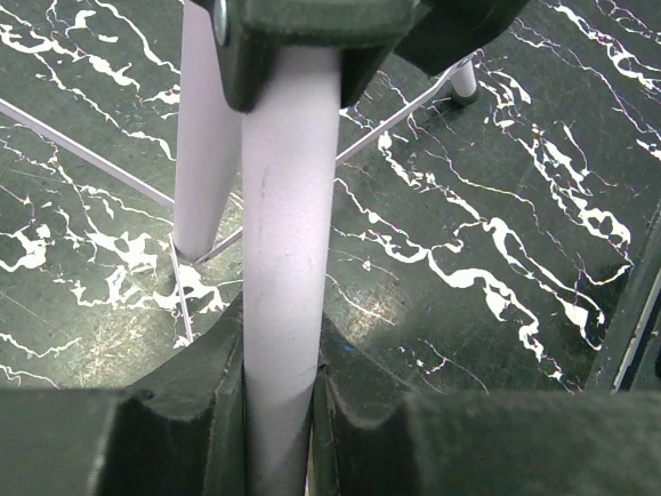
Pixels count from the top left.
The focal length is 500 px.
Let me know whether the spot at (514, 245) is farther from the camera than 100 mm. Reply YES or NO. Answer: YES.
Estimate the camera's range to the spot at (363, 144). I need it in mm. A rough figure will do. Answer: 331 mm.
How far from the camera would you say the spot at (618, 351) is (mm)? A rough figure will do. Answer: 351 mm.
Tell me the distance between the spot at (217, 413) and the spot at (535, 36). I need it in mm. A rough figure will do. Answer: 439 mm.
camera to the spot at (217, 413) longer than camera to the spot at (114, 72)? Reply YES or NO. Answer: NO.
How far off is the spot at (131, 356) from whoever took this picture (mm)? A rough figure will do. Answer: 251 mm.
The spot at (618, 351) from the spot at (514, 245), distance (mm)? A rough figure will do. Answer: 101 mm.
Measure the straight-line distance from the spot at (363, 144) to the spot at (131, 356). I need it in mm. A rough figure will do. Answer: 195 mm.
